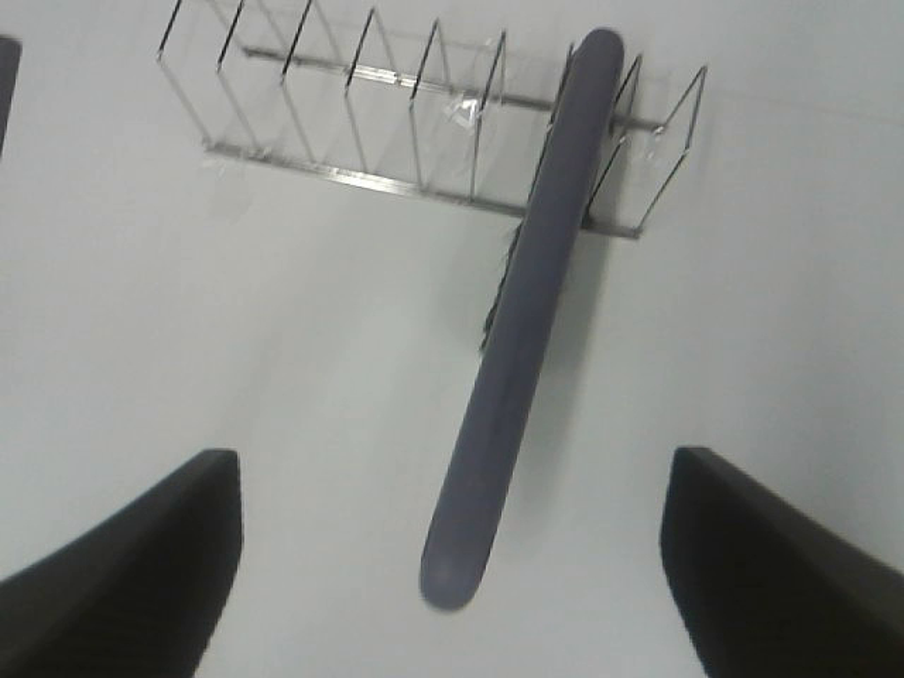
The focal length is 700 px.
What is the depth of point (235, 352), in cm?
45.9
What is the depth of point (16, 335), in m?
0.46
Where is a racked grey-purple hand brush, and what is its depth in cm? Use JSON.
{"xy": [526, 325], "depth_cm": 33.5}
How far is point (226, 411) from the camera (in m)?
0.45
